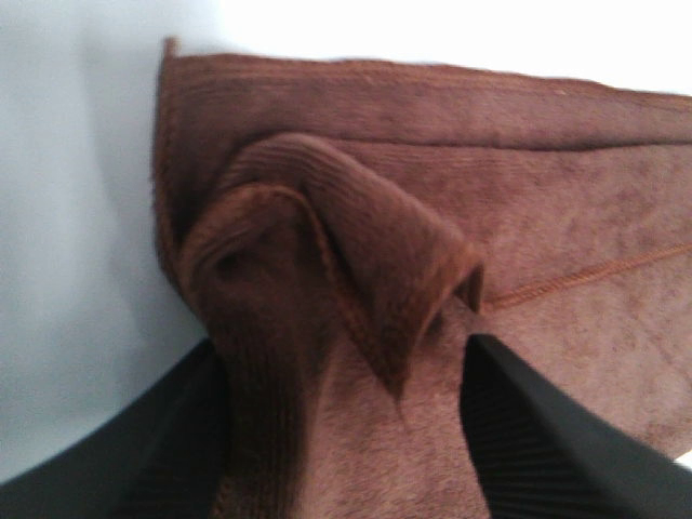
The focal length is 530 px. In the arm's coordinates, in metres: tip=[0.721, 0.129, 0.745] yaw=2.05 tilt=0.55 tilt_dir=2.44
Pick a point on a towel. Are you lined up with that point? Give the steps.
Towel: at (357, 261)
Where the gripper would land: (329, 365)
Error right in the picture ≈ 0.002 m
Error up in the picture ≈ 0.027 m
Picture right, in the arm's axes = (cos(yaw), sin(yaw)) = (cos(2.05), sin(2.05)) = (-0.461, 0.887)
Picture up, in the arm's axes = (-sin(yaw), cos(yaw)) = (-0.887, -0.461)
Move = error right · picture right + error up · picture up = 0.002 · (-0.461, 0.887) + 0.027 · (-0.887, -0.461) = (-0.025, -0.011) m
Goal = tip + move = (0.721, 0.129) + (-0.025, -0.011) = (0.696, 0.118) m
Length of the move = √((-0.025)² + (-0.011)²) = 0.027 m
Lined up (within 0.02 m)? 0.027 ≥ 0.02, so no
